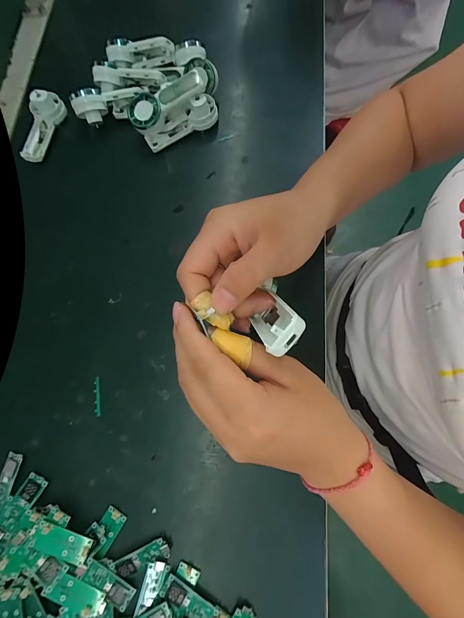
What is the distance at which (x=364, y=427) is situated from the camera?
0.347 m

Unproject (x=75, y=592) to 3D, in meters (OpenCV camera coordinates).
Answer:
(-0.127, 0.229, 0.232)

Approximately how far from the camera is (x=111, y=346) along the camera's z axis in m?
0.293

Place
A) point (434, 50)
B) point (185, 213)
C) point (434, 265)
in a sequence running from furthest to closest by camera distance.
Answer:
point (434, 50)
point (185, 213)
point (434, 265)

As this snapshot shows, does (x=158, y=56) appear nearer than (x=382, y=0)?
Yes

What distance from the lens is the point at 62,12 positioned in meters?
0.418

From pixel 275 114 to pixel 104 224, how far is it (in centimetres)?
25.2

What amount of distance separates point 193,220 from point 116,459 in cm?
26.0

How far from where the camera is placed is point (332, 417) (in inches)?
6.65

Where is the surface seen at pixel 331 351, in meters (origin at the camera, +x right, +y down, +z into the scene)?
(0.127, 0.054, 0.365)

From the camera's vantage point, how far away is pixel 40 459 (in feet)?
0.883

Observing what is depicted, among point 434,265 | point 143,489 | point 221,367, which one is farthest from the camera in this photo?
point 143,489

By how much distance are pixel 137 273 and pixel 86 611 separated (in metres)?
0.294

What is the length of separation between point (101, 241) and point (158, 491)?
10.37 inches

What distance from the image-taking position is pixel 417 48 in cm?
57.1

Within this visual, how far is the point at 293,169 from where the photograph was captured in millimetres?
345

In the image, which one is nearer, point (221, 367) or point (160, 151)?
point (221, 367)

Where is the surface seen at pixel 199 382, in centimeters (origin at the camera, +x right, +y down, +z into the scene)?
(-1.7, 3.9, 15.1)

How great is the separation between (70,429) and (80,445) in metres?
0.019

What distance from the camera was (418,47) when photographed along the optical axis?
56.9 cm

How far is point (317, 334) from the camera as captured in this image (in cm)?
76.2

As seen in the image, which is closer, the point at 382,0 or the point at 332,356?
the point at 332,356

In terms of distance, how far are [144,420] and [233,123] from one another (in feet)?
1.172
